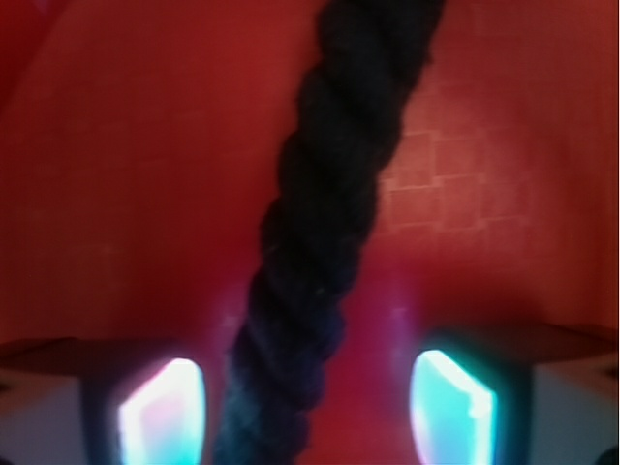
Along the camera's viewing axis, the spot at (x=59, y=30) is 6.1 centimetres out.
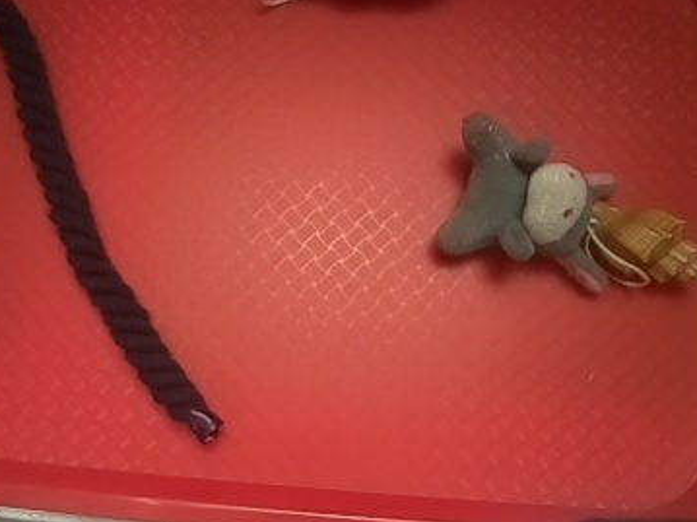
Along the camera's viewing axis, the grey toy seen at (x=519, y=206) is 28.7 centimetres out.
